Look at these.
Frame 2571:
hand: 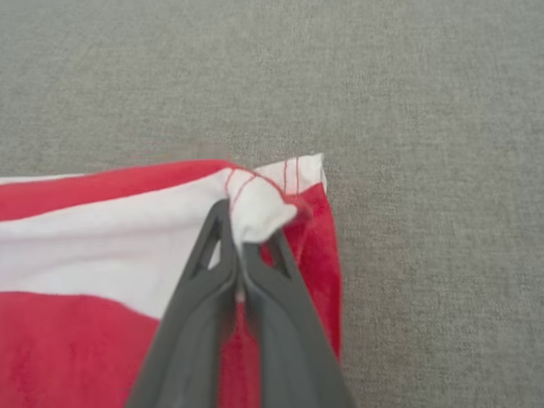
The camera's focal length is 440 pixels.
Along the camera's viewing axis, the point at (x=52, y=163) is 8.3 inches out.
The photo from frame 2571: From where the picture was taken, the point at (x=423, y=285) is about 6.3 inches away.
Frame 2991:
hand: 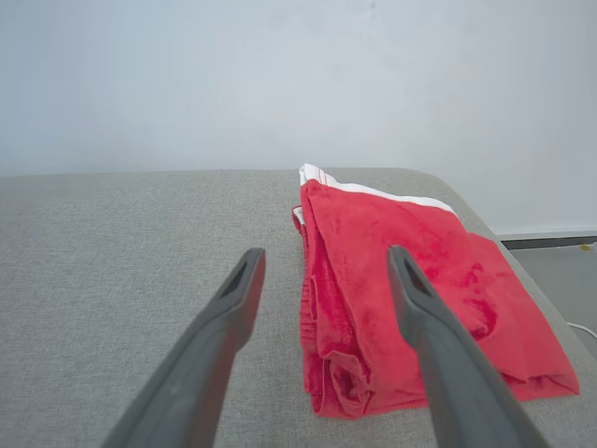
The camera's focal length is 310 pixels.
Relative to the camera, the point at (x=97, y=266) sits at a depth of 11.2 inches.
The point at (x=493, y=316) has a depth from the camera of 7.9 inches.
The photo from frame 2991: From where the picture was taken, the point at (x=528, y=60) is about 20.3 inches away.
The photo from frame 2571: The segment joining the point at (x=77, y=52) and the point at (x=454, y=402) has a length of 10.2 inches.
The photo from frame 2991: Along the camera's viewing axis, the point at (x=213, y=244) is 12.1 inches out.
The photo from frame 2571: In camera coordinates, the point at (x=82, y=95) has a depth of 9.2 inches.
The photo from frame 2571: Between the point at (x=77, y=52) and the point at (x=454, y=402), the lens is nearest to the point at (x=454, y=402).
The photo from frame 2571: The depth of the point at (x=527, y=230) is 6.5 inches.
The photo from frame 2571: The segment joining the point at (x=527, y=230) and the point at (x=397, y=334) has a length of 2.5 inches.
